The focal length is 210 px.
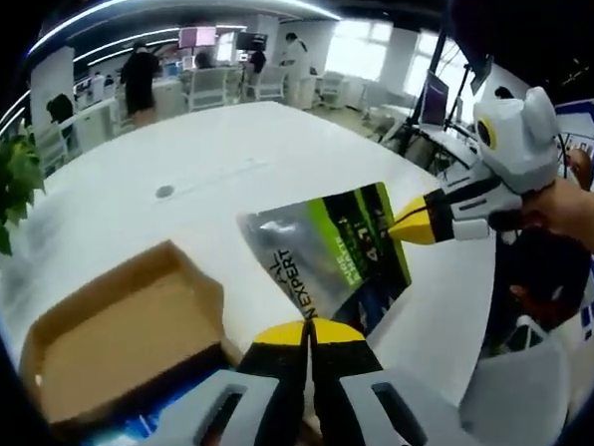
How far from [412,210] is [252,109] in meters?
0.88

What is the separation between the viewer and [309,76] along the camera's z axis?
3085 millimetres

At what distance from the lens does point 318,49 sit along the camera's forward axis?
3.92m

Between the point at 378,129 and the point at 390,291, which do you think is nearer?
the point at 390,291

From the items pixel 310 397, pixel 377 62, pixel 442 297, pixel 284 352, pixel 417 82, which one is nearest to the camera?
pixel 284 352

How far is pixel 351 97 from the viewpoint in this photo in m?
4.17

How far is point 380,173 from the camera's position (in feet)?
1.71

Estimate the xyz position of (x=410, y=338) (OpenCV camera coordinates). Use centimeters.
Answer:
(14.3, 14.8, 21.1)

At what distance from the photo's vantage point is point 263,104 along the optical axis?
3.064ft

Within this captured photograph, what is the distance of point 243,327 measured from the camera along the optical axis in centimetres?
20.9

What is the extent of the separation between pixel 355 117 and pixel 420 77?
1.80 m

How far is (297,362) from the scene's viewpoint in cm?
6.5

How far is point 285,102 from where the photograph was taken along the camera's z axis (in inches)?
124.29

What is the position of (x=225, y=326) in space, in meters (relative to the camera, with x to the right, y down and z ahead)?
(-0.081, 0.115, 0.207)

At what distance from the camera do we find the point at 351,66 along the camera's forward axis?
3911mm

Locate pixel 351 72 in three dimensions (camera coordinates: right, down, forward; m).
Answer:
(1.237, -3.626, 3.994)

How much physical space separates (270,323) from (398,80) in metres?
5.07

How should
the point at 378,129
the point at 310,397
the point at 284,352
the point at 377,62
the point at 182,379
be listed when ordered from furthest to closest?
the point at 377,62 > the point at 378,129 > the point at 310,397 > the point at 182,379 > the point at 284,352

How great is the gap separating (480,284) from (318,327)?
39.9 cm

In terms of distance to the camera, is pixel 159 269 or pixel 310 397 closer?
pixel 310 397

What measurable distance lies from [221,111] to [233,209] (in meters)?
0.68

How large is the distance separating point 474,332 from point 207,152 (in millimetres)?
685

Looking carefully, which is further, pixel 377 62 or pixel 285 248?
pixel 377 62
